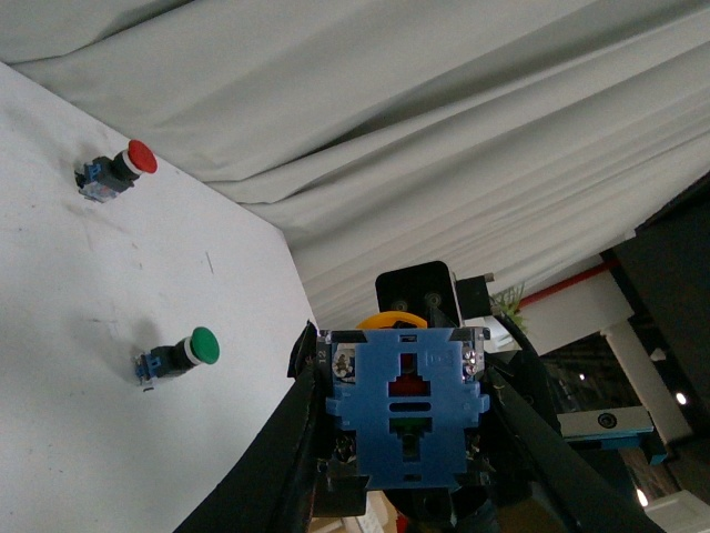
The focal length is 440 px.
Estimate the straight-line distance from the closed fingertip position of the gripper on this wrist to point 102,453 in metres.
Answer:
0.351

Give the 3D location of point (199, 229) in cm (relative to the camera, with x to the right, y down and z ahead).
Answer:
(-23.0, -6.3, 64.8)

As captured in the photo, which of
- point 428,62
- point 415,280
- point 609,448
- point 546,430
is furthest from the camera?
point 428,62

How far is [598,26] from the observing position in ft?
2.236

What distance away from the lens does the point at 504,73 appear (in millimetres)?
711

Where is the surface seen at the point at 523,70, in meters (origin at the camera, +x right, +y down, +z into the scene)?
(0.274, -0.330, 0.720)

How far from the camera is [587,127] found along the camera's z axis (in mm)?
921

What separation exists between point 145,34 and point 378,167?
0.469m

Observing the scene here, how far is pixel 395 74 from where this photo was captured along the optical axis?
0.626m

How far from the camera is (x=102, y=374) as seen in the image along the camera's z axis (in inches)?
15.16

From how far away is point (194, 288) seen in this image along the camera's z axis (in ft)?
1.876

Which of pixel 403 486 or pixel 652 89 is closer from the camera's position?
pixel 403 486

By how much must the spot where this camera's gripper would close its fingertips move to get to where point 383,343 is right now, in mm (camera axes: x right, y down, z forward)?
(-4, -8, -18)

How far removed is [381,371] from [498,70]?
741 millimetres

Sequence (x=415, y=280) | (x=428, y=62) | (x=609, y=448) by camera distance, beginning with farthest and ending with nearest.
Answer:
(x=428, y=62)
(x=415, y=280)
(x=609, y=448)

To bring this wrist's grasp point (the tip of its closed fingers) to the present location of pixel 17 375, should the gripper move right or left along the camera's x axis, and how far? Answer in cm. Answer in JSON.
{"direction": "left", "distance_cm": 25.3}

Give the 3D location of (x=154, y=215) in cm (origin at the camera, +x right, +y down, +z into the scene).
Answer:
(-25.5, -7.1, 55.8)

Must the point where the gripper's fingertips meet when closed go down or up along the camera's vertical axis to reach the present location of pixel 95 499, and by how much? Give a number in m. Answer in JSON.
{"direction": "down", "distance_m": 0.150}

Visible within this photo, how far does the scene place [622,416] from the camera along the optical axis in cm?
16.0

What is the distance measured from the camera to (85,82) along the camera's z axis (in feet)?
1.556

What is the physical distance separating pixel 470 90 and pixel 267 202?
0.404 meters

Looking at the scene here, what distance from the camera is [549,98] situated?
77.5 centimetres

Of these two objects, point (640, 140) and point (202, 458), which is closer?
point (202, 458)

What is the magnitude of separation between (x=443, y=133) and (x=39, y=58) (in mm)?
594

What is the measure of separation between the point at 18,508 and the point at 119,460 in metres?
0.084
